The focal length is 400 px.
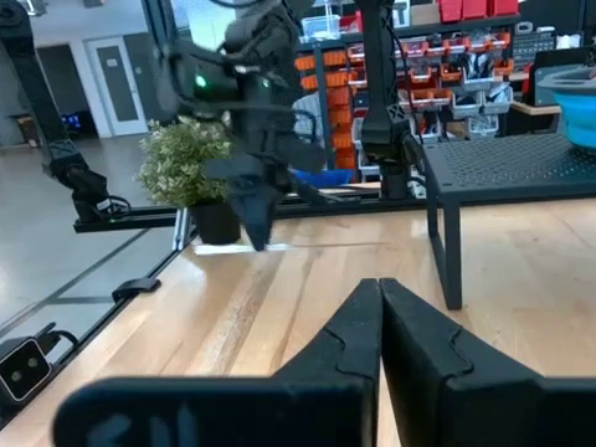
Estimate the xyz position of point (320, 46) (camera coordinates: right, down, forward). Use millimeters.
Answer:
(152, -1125, 2541)

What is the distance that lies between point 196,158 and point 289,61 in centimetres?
19.6

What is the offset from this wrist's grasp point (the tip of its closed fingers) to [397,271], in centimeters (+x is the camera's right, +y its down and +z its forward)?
(11.0, 4.4, 40.6)

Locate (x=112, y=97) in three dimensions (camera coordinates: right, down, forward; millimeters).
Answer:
(-2112, -1447, 4801)

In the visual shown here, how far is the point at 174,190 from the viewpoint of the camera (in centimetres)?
57.9

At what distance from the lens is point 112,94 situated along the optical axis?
478.7 centimetres

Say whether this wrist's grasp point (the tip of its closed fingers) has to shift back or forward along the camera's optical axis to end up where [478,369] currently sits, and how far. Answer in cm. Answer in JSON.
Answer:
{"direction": "back", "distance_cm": 5.1}

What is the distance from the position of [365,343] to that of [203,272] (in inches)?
21.84

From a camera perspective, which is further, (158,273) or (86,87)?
(86,87)

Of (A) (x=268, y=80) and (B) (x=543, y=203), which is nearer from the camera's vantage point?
(A) (x=268, y=80)

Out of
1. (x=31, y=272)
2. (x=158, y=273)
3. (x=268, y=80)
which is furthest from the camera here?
(x=31, y=272)

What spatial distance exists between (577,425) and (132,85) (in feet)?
17.455

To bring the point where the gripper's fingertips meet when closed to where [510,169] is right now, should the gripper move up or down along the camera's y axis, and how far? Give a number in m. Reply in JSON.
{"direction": "up", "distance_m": 0.076}

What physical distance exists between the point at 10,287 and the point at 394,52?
2954 millimetres

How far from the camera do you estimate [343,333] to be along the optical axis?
71mm

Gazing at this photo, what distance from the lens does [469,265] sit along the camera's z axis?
1.629ft

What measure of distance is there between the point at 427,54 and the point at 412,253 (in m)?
1.895

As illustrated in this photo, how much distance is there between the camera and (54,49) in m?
4.603

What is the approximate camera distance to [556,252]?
0.491m

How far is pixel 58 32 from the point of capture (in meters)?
4.538

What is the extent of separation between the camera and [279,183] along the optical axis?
483 mm

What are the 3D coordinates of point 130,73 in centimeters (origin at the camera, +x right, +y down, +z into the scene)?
(-186.3, -168.6, 469.2)

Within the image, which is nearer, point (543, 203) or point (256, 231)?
point (256, 231)

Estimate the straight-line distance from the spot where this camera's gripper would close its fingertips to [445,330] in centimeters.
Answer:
3.8

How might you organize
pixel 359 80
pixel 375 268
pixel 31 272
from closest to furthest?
pixel 375 268 → pixel 359 80 → pixel 31 272

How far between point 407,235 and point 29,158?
6297mm

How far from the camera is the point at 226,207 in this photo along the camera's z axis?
2.115 ft
